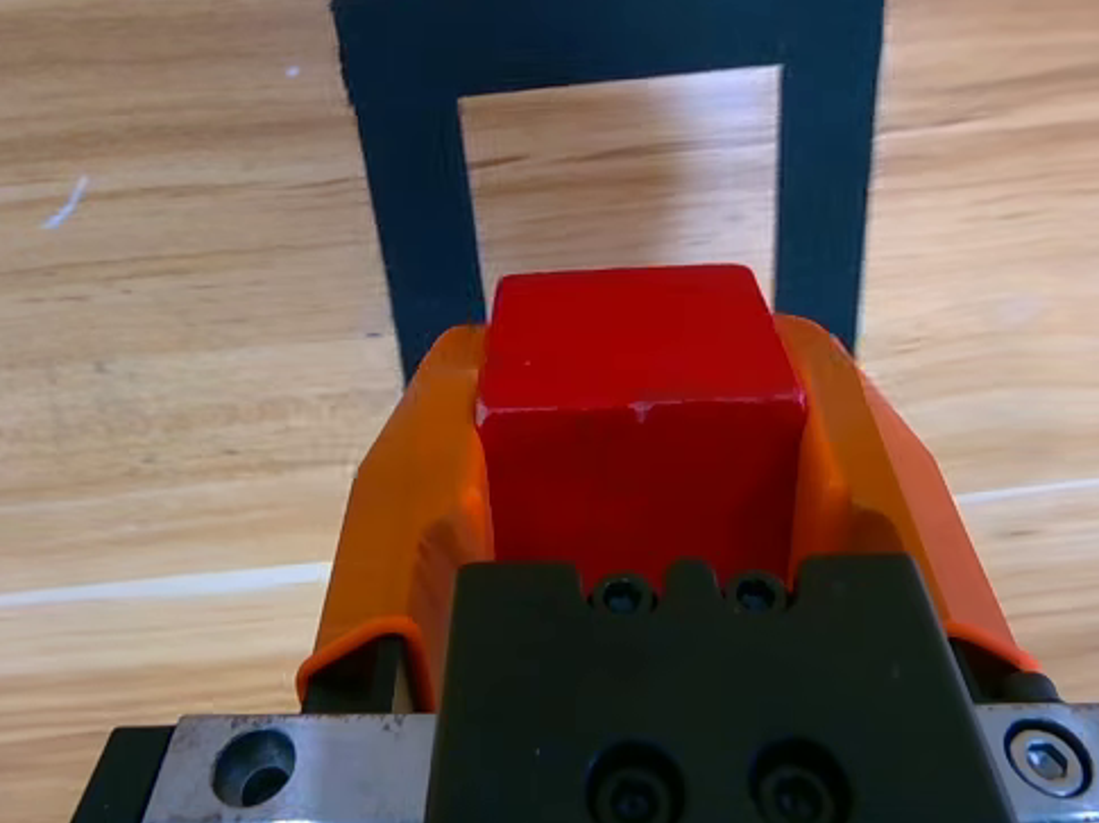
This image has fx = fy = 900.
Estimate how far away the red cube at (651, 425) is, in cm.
10.8
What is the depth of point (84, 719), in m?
0.235
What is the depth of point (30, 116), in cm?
16.6
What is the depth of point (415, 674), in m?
0.088
